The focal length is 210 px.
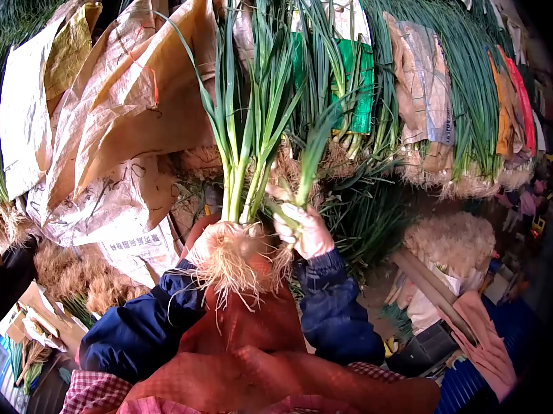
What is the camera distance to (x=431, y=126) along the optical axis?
1.719ft

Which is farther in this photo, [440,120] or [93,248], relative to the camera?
[93,248]

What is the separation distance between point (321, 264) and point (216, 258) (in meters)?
0.167

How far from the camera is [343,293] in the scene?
0.313 metres

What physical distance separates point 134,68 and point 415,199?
1.645 m

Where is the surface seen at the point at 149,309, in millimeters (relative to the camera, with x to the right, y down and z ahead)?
(-174, 150, 234)

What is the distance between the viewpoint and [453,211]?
1481 mm

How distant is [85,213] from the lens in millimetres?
371

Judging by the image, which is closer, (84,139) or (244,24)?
(84,139)

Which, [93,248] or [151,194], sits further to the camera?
[93,248]

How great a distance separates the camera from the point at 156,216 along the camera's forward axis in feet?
1.471

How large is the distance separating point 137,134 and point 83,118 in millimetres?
127

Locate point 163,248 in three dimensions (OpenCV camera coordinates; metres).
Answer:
(-0.623, 0.242, 1.047)

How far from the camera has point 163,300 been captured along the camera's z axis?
0.844 ft

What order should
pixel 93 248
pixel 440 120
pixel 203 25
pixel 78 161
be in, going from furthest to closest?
pixel 93 248 > pixel 440 120 > pixel 203 25 > pixel 78 161

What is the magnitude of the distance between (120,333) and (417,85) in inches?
38.65

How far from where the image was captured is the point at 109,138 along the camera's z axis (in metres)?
0.283

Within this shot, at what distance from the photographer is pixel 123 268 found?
3.305 ft

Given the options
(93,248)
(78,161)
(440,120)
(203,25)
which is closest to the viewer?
(78,161)

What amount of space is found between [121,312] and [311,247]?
306 millimetres

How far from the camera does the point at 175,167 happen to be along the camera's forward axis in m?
0.512

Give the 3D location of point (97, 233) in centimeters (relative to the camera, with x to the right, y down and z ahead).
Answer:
(-104.8, 18.0, 91.9)

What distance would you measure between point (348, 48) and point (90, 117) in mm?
586
